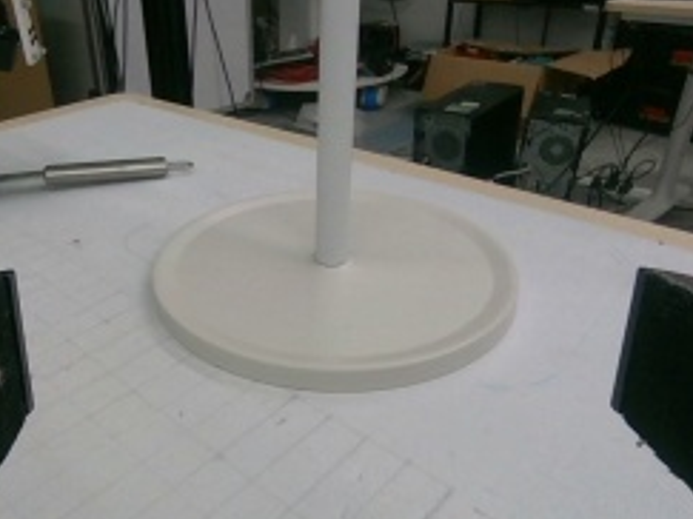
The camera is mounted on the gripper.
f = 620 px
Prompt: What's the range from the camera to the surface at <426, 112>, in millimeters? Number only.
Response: 1765

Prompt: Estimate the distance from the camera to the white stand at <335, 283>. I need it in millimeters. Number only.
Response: 345

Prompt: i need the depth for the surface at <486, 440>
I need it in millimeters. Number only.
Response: 264

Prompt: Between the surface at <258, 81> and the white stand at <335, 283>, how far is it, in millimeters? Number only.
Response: 2809

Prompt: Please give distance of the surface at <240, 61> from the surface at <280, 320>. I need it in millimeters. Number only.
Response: 2507

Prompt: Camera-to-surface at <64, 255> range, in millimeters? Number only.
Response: 386

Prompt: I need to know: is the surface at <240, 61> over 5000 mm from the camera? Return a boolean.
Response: false

